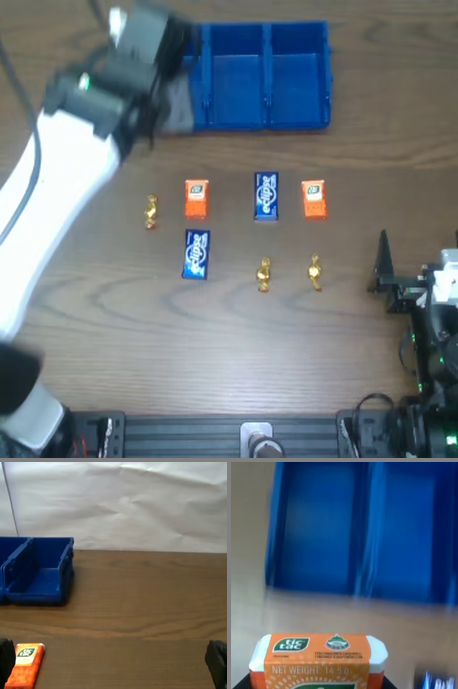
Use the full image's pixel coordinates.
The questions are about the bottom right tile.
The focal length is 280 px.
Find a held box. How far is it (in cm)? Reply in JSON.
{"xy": [318, 682], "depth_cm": 6.9}
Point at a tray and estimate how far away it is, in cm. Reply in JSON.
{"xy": [419, 535], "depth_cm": 33.6}
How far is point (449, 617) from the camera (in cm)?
33.3
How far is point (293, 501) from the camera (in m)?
0.331
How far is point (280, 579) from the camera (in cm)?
31.4
